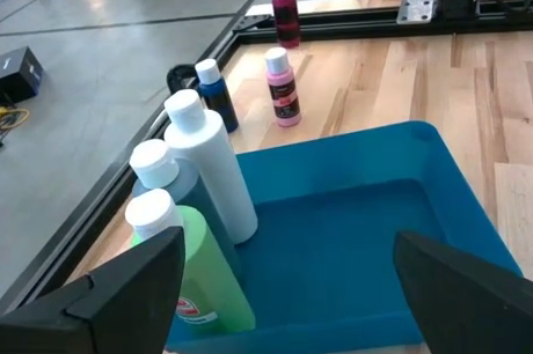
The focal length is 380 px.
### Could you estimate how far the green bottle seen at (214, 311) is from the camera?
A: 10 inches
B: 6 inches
A: 10 inches

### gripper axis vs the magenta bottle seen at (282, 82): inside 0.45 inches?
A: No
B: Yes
A: No

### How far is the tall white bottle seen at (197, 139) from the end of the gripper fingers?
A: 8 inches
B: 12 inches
A: 8 inches

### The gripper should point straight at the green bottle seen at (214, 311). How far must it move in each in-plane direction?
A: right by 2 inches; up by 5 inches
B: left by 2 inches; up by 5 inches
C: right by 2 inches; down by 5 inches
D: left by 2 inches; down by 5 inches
D: left by 2 inches; down by 5 inches

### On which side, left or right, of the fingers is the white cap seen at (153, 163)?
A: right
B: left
B: left

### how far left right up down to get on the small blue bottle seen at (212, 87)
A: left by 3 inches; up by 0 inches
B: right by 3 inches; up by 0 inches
A: left by 3 inches; up by 0 inches

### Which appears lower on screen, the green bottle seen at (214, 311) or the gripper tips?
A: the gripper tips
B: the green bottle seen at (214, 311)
B: the green bottle seen at (214, 311)

